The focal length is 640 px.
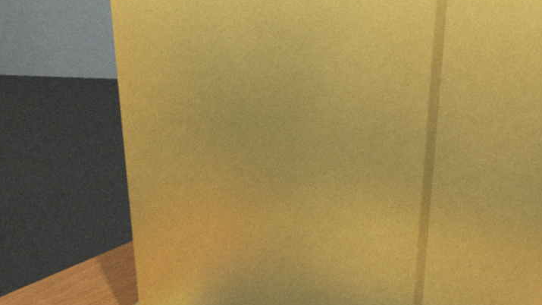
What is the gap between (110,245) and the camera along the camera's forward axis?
2.013 m

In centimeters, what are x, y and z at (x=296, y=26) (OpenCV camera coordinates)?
(1.4, -7.3, 36.9)

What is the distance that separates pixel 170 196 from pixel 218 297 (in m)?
0.084

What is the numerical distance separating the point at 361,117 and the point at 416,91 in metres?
0.038

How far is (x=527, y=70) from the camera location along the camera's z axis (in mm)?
286

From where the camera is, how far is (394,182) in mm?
359

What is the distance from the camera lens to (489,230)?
0.322 m

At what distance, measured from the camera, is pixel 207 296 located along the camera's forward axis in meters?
0.496

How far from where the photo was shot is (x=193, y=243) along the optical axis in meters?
0.488

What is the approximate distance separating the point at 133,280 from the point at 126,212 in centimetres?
156.9

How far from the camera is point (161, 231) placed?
50.9 cm

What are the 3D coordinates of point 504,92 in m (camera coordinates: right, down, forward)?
(0.108, -0.028, 0.296)

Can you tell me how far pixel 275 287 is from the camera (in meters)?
0.445

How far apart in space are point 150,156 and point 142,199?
0.042 m

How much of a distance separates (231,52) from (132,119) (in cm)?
12.3

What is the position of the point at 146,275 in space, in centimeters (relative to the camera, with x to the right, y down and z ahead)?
(-10.4, 10.3, 54.0)

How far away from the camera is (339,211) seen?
15.32 inches
